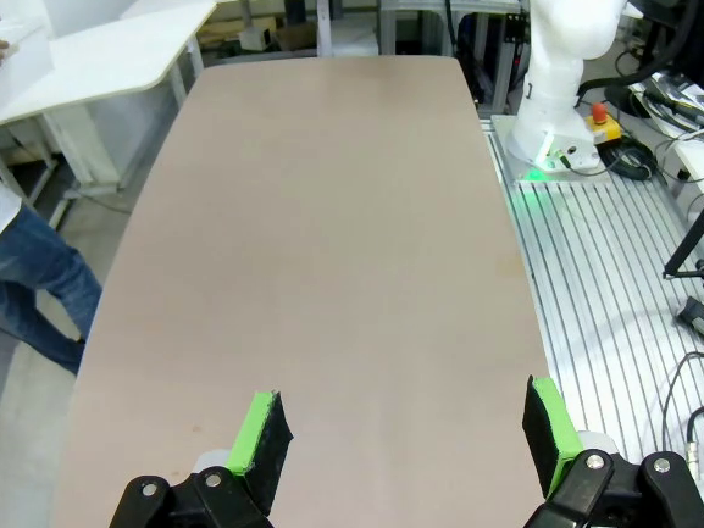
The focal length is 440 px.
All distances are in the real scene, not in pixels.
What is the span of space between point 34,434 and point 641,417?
6.261 feet

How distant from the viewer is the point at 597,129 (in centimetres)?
90.0

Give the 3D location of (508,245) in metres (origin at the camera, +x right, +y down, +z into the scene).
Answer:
(0.222, -0.026, 0.603)

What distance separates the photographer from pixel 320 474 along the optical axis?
0.430m

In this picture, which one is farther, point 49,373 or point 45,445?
point 49,373

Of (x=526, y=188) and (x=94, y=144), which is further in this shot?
(x=94, y=144)

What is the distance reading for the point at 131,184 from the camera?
6.866 feet

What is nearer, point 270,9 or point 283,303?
point 283,303

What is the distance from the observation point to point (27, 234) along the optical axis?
2.958 ft

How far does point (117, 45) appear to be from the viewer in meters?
1.174

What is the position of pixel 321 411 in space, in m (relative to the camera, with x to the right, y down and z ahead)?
(-0.034, 0.164, 0.474)

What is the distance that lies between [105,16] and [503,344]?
245.8cm

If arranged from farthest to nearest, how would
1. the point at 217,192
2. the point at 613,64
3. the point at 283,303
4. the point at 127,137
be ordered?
1. the point at 613,64
2. the point at 127,137
3. the point at 217,192
4. the point at 283,303

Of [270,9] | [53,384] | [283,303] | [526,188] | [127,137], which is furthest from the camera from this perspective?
[270,9]

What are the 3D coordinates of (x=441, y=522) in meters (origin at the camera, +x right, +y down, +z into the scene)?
(0.090, 0.264, 0.392)

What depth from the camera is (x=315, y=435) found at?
0.457 m

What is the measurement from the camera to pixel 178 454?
44.3 cm

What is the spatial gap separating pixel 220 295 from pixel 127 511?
0.511 m

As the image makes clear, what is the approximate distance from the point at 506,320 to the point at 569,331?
21.7 centimetres

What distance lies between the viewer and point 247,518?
0.079m

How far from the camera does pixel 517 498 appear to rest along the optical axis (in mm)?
400

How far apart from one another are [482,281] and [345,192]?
0.252 m

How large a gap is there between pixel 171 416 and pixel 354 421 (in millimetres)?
215
